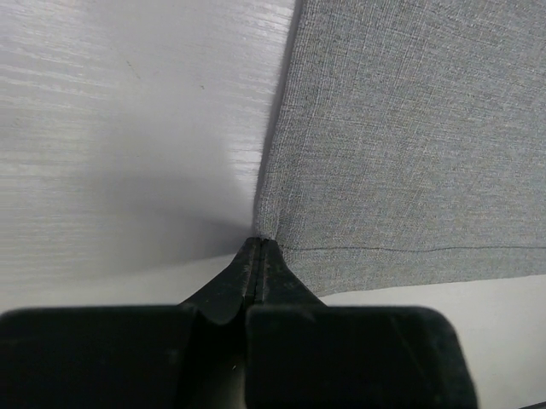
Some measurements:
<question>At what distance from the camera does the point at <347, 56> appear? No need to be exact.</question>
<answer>124 millimeters</answer>
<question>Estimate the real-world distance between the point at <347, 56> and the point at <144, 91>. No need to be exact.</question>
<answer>74 millimeters</answer>
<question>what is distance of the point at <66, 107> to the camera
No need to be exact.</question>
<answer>103 millimeters</answer>
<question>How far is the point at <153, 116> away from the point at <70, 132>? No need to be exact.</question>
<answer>27 millimeters</answer>
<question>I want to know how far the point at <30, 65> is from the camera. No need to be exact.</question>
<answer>95 millimeters</answer>
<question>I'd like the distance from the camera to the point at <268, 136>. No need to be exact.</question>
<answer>129 millimeters</answer>
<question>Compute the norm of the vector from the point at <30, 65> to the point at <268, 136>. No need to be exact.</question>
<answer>77 millimeters</answer>
